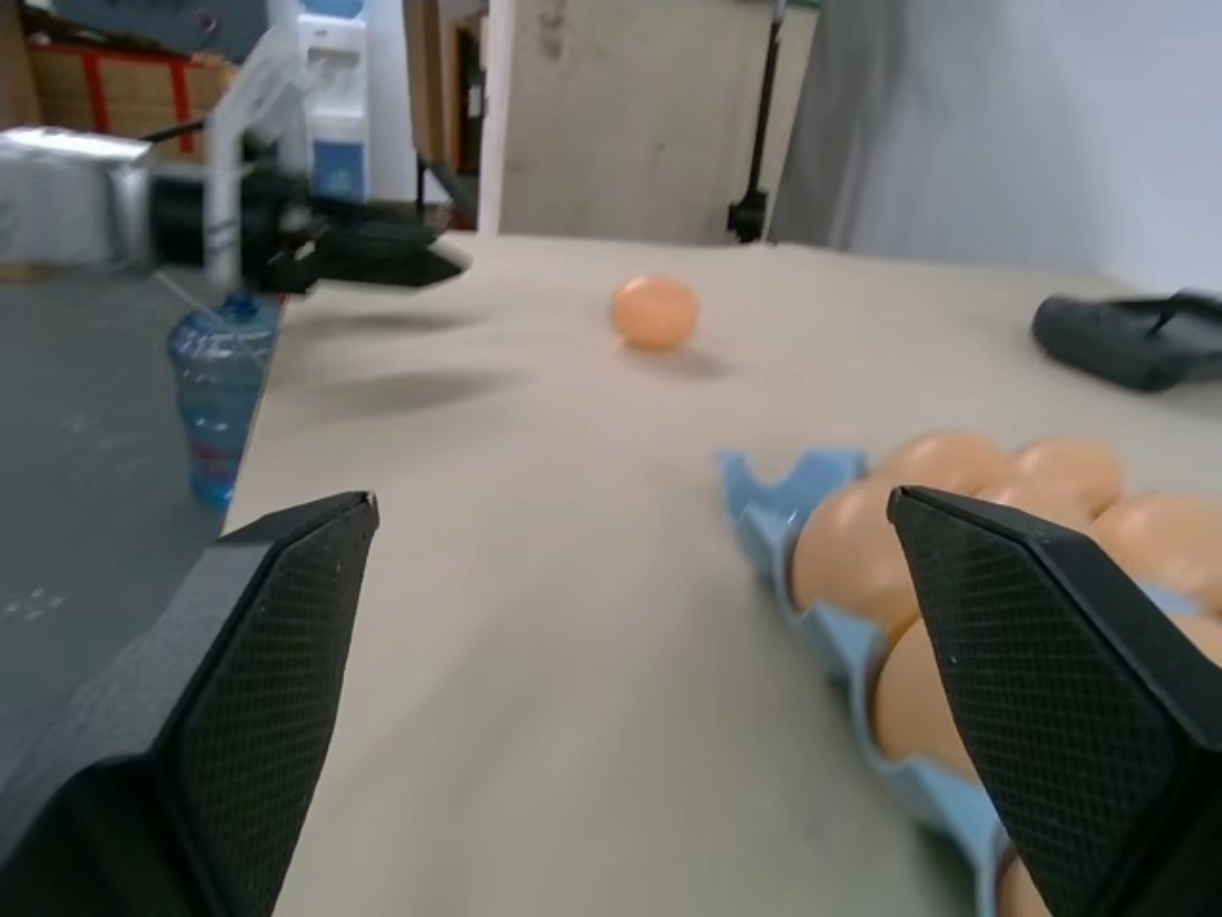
Operator: need width of the egg
(Unit: inches) No need to be exact.
Robot: approximately 2 in
Operator: How far does the camera sit from the carton in inches? No need to be exact.
Robot: approximately 10 in
Operator: What's the depth of the egg in this frame in inches? No need to be exact.
Robot: approximately 16 in
